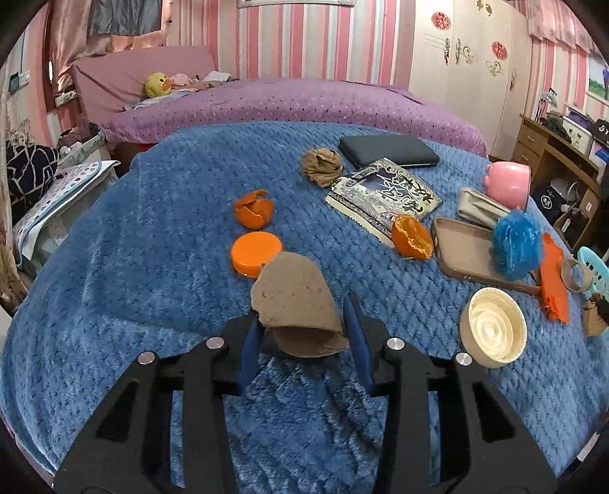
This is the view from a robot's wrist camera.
> Estimate how far from the lens the spot at pixel x=346, y=439 is.
8.0 centimetres
> depth from camera for the spot at pixel x=166, y=65
137.2 centimetres
> Compute the norm of the vector from the spot at pixel x=166, y=65 to the spot at pixel x=458, y=84.
275.8 centimetres
> How far back from the lens is the spot at pixel x=142, y=131?
88.7 centimetres
> Quick one: depth of the spot at pixel x=458, y=84?
155.8 centimetres
> What is the distance between the camera and the spot at pixel x=349, y=406?
9.3 centimetres
